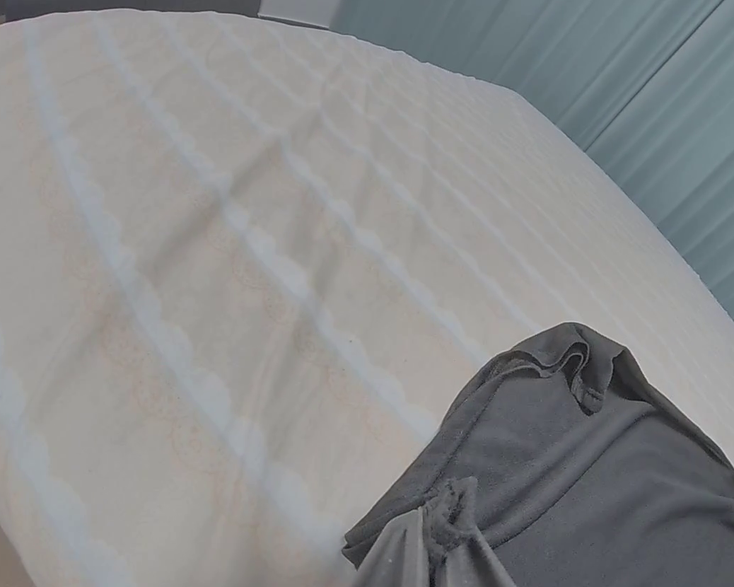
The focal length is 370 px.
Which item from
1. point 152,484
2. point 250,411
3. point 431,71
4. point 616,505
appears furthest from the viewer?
point 431,71

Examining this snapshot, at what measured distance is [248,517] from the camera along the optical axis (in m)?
0.127

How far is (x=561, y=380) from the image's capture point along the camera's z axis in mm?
245

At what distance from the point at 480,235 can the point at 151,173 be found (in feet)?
0.890

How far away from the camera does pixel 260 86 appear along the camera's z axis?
344 mm

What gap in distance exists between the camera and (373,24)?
178.6 centimetres

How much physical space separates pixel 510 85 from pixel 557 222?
4.286 feet

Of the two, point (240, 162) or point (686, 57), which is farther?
point (686, 57)

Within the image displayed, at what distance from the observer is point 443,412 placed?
193 millimetres

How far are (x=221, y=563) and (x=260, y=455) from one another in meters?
0.046

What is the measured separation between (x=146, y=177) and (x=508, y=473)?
0.277 meters

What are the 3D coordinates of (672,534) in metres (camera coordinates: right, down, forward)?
(0.237, 0.189, 0.188)

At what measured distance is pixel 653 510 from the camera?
197 millimetres

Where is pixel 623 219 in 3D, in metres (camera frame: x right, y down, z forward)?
(0.601, -0.192, 0.739)

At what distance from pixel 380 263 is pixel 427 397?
9.9 cm

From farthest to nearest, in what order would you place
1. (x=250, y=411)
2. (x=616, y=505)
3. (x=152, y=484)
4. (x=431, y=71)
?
1. (x=431, y=71)
2. (x=616, y=505)
3. (x=250, y=411)
4. (x=152, y=484)

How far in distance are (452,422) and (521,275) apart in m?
0.194

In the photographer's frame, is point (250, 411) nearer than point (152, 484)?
No

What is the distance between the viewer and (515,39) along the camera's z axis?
1335 millimetres

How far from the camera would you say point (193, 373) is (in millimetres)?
156

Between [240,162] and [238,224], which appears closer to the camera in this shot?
[238,224]

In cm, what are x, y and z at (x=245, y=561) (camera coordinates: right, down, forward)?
(-5.0, 9.8, 11.6)

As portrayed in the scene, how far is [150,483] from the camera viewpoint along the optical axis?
122mm
